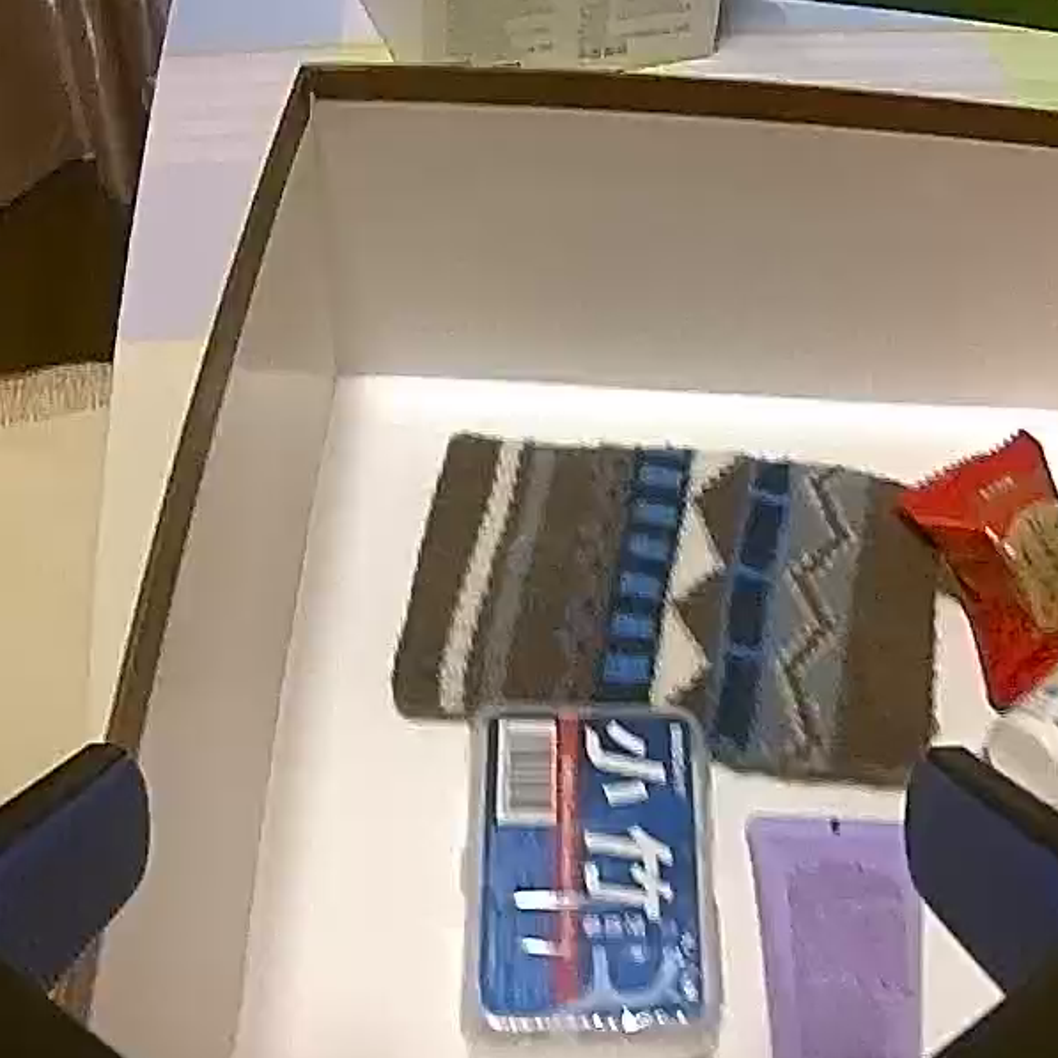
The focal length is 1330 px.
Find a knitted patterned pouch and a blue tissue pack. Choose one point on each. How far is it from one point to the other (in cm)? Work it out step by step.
Knitted patterned pouch: pixel (654, 612), depth ~ 33.1 cm
Blue tissue pack: pixel (592, 913), depth ~ 27.3 cm
Difference in the image plane ~ 6.1 cm
Depth difference = 33.1 - 27.3 = 5.8 cm
Distance = sqrt(difference in the image plane**2 + depth difference**2) = sqrt(6.1**2 + 5.8**2) = 8.4 cm
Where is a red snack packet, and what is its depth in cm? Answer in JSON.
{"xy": [1018, 559], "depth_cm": 33.4}
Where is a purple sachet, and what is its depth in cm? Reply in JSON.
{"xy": [840, 949], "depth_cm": 28.4}
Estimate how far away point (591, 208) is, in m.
0.35
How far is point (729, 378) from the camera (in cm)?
40.1
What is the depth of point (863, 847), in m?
0.31
